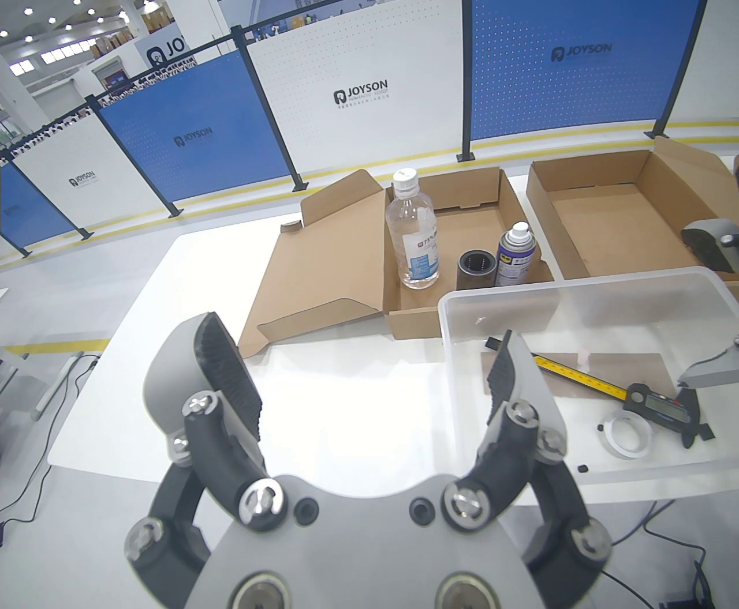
Not the pixel distance, the real one: how far is pixel 275,181 from pixel 642,73? Answer in a sentence. The 3D distance between pixel 275,181 and pixel 642,73 comes to 9.8 feet.
How far is pixel 413,402 from where the picture was taken? Answer in a sentence. The distance from the camera to pixel 413,402 is 1.2 feet.
Roughly how far is pixel 358,111 from the caliper at pixel 583,377 in the actual scene? Answer in a sentence. The estimated distance from the caliper at pixel 583,377 to pixel 358,111 is 8.1 feet.
Give me the depth of the caliper at pixel 583,377. Answer in a sentence. The distance between the camera and the caliper at pixel 583,377 comes out to 1.0 feet.
